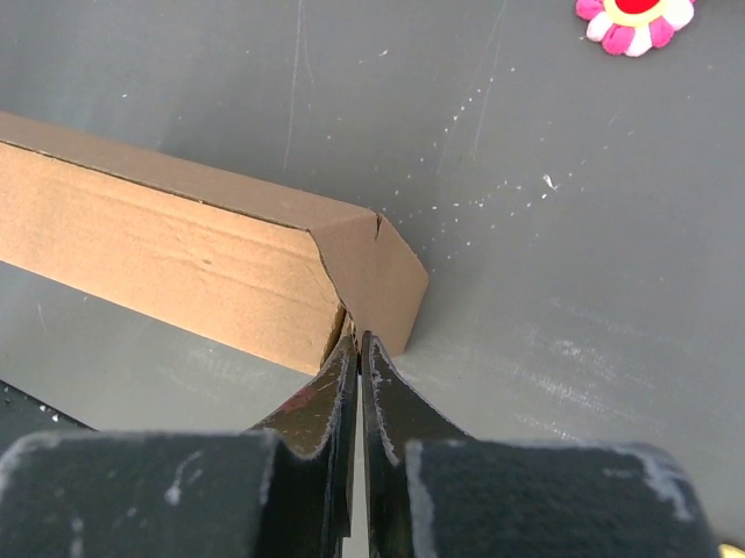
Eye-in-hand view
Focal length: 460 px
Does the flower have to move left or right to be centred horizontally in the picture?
Left
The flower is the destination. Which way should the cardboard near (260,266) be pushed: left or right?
Right
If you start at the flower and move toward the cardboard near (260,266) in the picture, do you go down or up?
Down
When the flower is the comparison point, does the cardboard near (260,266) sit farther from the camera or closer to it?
Closer
